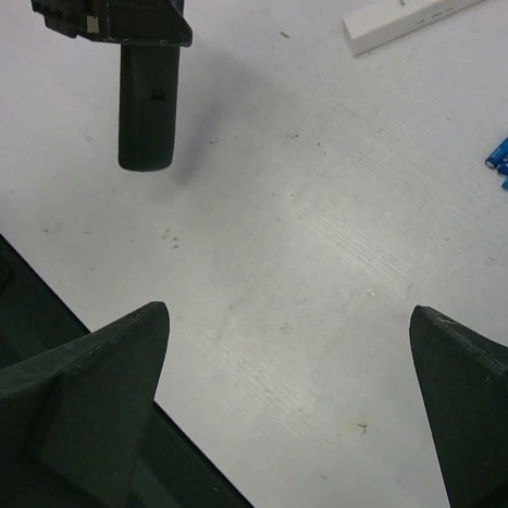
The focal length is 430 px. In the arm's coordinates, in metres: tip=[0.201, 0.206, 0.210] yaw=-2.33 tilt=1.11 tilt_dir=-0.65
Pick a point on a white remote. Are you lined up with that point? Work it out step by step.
White remote: at (407, 22)
Going straight down, the gripper lands at: (347, 340)
Gap right in the picture ~ 0.064 m
Gap up in the picture ~ 0.281 m
Picture right, in the arm's axes = (cos(yaw), sin(yaw)) = (cos(-2.33), sin(-2.33)) = (-0.688, -0.725)
Picture up, in the arm's axes = (-sin(yaw), cos(yaw)) = (0.725, -0.688)
Move = gap right * picture right + gap up * picture up = 0.064 * (-0.688, -0.725) + 0.281 * (0.725, -0.688) = (0.160, -0.240) m
New position = tip + move = (0.201, 0.206) + (0.160, -0.240) = (0.361, -0.034) m
Length of the move = sqrt(0.160**2 + (-0.240)**2) = 0.288 m
Lined up (within 0.02 m)? 0.288 >= 0.02, so no
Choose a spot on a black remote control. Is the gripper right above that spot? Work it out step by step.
Black remote control: at (146, 109)
Going straight down, the gripper lands at: (347, 340)
Gap right in the picture ~ -0.147 m
Gap up in the picture ~ 0.179 m
Picture right, in the arm's axes = (cos(yaw), sin(yaw)) = (cos(-2.33), sin(-2.33)) = (-0.688, -0.725)
Picture up, in the arm's axes = (-sin(yaw), cos(yaw)) = (0.725, -0.688)
Move = gap right * picture right + gap up * picture up = -0.147 * (-0.688, -0.725) + 0.179 * (0.725, -0.688) = (0.231, -0.017) m
New position = tip + move = (0.201, 0.206) + (0.231, -0.017) = (0.432, 0.189) m
Length of the move = sqrt(0.231**2 + (-0.017)**2) = 0.232 m
Lined up (within 0.02 m)? 0.232 >= 0.02, so no
